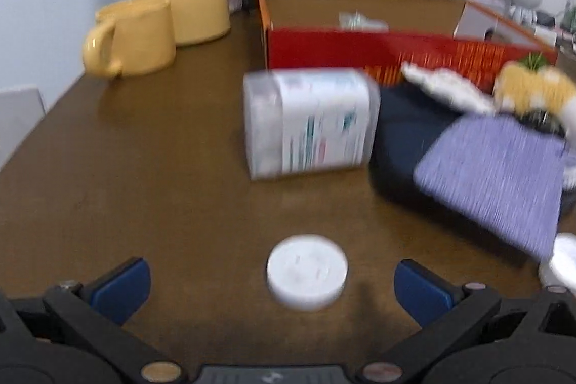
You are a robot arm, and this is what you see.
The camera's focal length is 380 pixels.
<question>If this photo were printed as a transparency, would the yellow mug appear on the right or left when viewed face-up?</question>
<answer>Left</answer>
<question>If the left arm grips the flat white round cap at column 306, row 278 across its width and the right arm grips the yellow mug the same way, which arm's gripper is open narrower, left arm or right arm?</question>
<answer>Left arm</answer>
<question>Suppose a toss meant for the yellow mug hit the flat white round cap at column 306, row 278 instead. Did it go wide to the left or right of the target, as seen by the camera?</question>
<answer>Right</answer>
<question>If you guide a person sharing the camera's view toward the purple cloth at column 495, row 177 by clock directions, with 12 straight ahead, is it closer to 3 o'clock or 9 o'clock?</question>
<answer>3 o'clock</answer>
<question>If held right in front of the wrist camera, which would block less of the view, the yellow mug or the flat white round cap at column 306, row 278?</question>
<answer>The flat white round cap</answer>
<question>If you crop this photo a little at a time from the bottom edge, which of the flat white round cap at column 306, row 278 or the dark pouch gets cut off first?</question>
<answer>The flat white round cap</answer>
